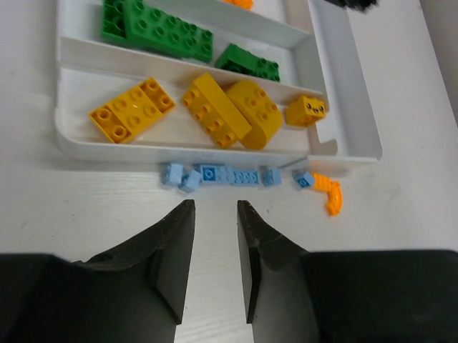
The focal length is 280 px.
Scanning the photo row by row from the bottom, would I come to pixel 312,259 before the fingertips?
Yes.
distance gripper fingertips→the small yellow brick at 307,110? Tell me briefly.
Roughly 19.2 centimetres.
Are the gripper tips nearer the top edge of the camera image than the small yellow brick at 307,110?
No.
